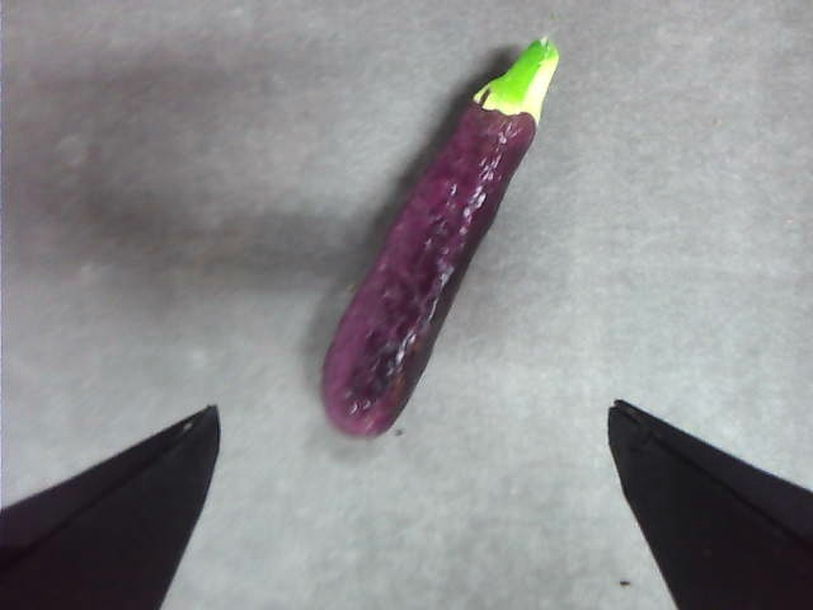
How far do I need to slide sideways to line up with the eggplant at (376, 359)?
16 mm left.

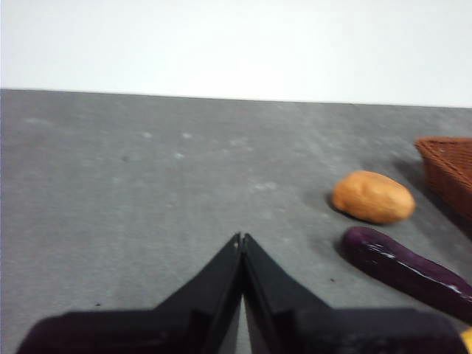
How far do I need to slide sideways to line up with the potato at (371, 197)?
153 mm right.

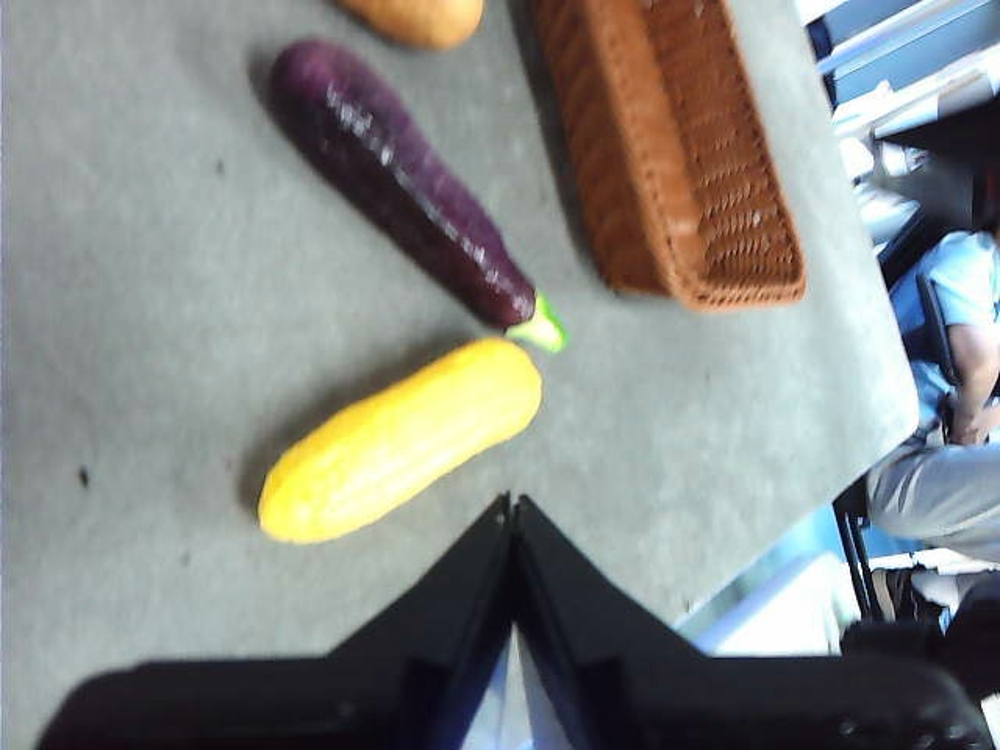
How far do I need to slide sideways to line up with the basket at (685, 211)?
124 mm right.

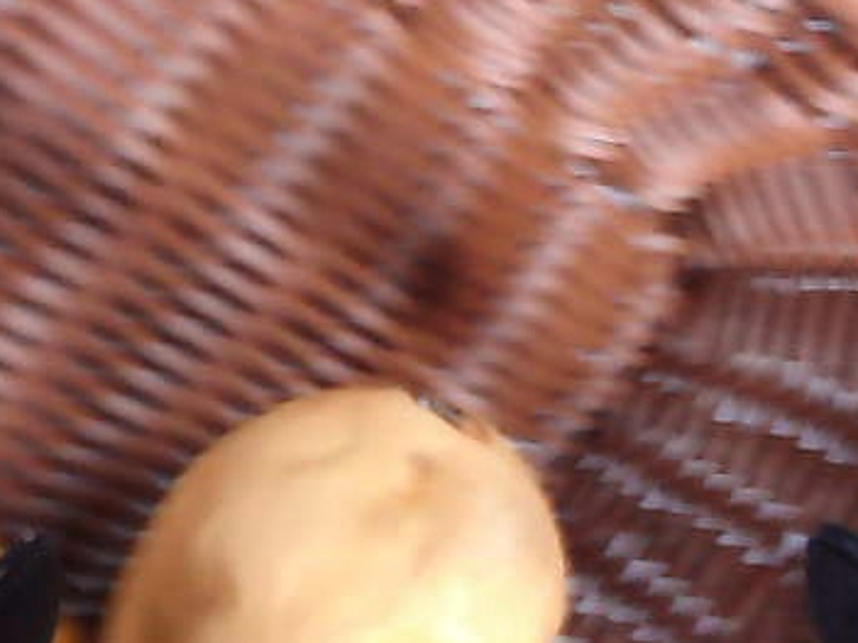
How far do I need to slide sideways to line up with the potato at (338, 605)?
13 mm left.

